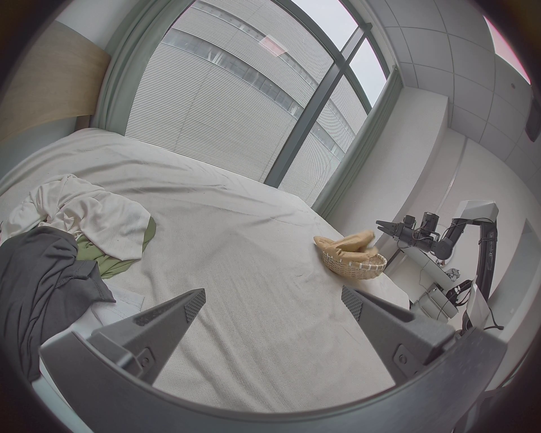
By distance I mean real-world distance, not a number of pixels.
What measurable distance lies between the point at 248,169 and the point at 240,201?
774mm

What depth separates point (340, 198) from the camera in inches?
75.39

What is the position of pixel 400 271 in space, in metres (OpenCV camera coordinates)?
(1.981, 0.826, 1.662)

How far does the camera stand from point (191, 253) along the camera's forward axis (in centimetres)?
28.7

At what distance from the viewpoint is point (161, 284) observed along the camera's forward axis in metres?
0.20

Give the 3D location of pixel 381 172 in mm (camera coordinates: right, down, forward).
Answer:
(1483, -591, 1600)

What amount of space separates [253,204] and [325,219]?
5.169 feet

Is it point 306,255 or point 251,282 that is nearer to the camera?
point 251,282

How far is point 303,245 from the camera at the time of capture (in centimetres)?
60.2

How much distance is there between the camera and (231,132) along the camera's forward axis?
1.07 m

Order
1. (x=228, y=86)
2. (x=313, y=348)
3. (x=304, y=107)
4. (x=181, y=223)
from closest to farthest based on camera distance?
(x=313, y=348), (x=181, y=223), (x=228, y=86), (x=304, y=107)

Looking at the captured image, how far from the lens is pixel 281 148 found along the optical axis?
137.8 cm

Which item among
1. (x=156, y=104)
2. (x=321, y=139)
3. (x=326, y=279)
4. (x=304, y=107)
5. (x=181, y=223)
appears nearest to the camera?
(x=181, y=223)

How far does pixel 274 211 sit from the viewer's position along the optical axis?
78.0cm

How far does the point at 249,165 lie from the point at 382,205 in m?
1.68

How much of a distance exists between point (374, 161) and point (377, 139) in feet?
1.20

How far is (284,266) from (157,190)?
45.4 cm

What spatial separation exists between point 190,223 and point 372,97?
99.34 inches

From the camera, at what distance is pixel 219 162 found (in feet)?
3.76

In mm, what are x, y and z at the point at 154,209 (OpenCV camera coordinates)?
(-301, -19, 321)

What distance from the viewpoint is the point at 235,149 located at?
1.16 meters

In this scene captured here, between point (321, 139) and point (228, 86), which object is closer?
point (228, 86)

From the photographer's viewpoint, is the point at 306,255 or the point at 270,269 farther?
the point at 306,255
